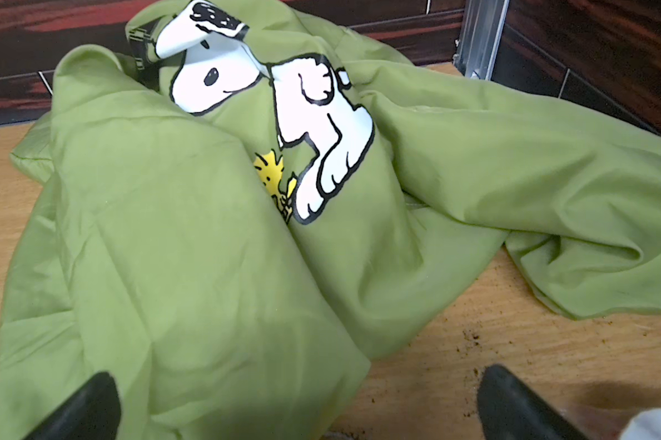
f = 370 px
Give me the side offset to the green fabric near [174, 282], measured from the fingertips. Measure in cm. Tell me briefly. 4.6 centimeters left.
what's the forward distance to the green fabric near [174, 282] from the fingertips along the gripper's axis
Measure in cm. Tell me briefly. 5.6 centimeters in the pointing direction.
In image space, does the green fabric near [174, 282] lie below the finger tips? No.
